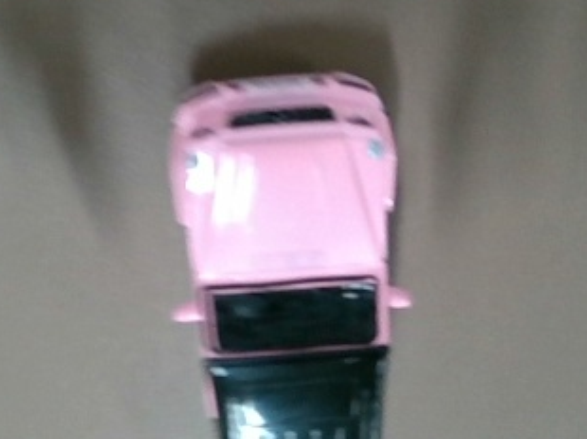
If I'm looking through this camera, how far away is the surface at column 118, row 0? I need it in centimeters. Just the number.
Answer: 16.2
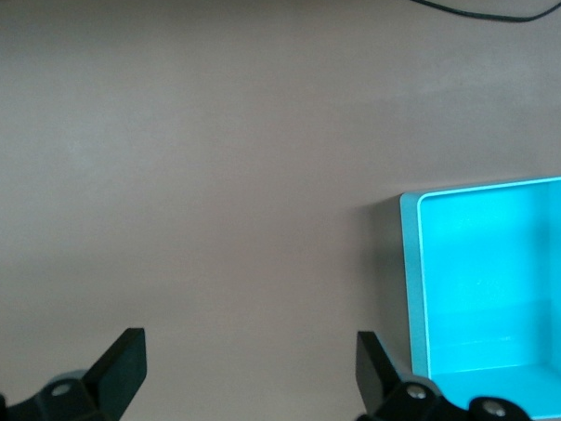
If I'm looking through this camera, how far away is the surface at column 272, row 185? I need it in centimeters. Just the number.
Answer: 53.8
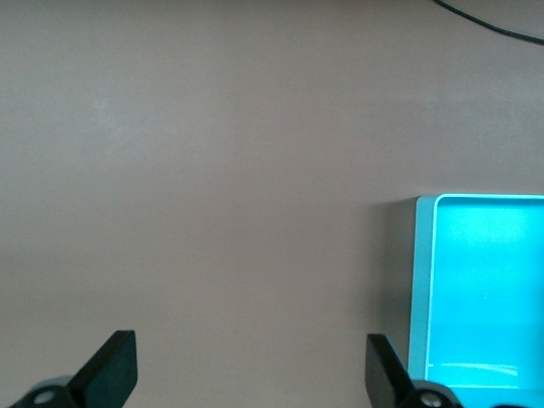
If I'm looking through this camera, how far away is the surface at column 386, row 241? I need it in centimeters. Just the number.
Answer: 58.9
